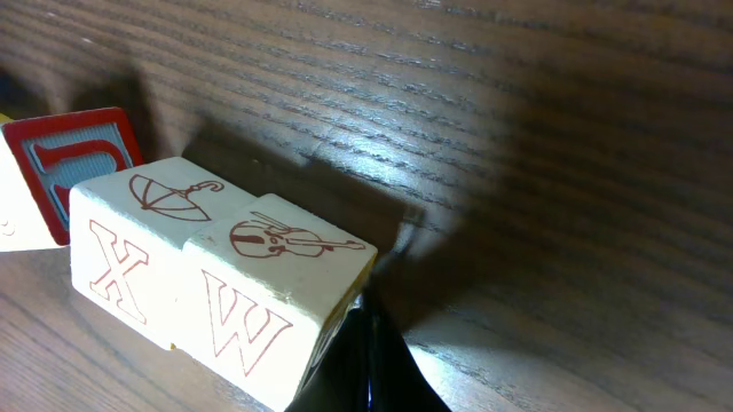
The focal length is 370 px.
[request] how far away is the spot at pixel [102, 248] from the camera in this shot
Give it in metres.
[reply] 0.081 metres
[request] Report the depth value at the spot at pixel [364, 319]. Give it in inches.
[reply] 3.4 inches
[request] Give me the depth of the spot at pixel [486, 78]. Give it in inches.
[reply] 2.7 inches
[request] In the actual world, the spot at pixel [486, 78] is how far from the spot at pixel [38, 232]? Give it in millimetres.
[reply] 105 millimetres
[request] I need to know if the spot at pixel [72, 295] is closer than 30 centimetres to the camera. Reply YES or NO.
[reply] YES
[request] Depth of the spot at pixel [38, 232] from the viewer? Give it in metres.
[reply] 0.086 metres
